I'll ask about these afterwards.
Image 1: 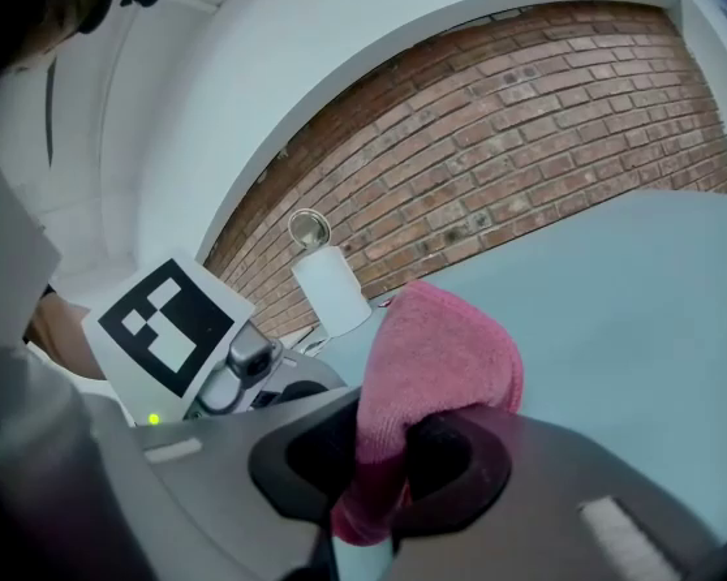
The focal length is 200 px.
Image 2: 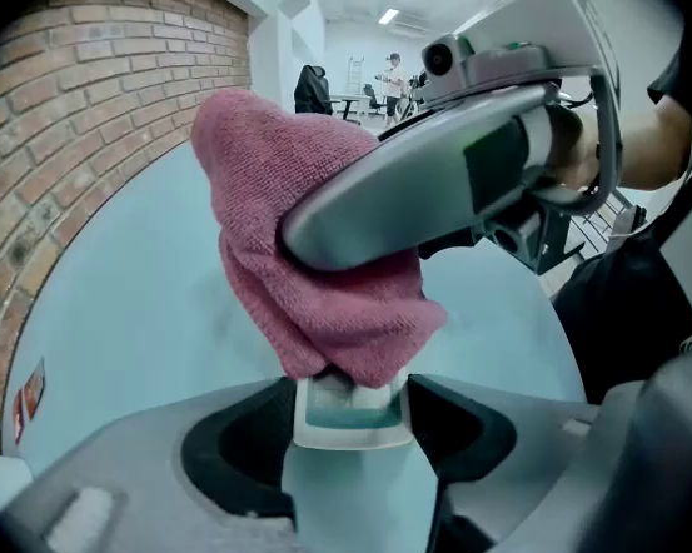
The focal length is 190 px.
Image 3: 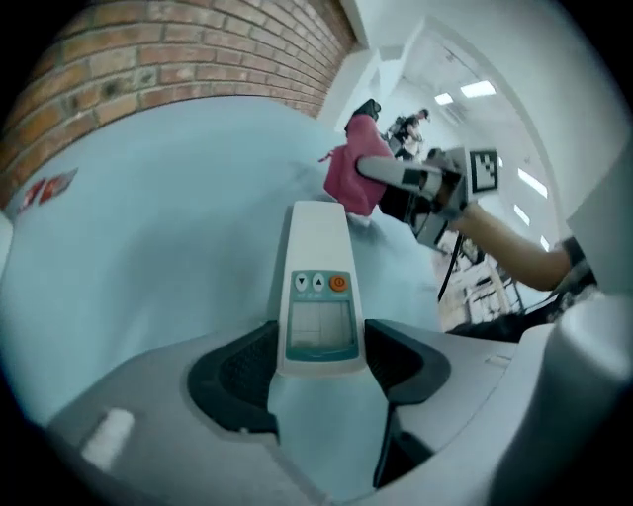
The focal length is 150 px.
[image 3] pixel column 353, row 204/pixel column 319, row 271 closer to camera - Pixel column 319, row 271.
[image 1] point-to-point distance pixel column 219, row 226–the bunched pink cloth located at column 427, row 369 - 116.1 cm.
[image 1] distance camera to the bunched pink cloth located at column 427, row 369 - 8.0 cm.
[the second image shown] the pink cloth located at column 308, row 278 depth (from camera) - 8.0 cm.
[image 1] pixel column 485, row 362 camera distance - 7.5 cm.
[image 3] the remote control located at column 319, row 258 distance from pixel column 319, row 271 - 1.0 cm.
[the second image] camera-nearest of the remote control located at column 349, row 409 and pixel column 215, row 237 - The remote control located at column 349, row 409.
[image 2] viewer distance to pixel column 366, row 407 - 6.0 cm.
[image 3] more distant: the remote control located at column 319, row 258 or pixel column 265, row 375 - The remote control located at column 319, row 258.
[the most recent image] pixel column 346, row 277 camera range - 9.9 cm.
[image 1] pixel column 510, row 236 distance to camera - 45.2 cm.
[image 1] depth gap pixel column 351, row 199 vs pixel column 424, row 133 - 16.7 cm.
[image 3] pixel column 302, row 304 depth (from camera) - 9.1 cm.
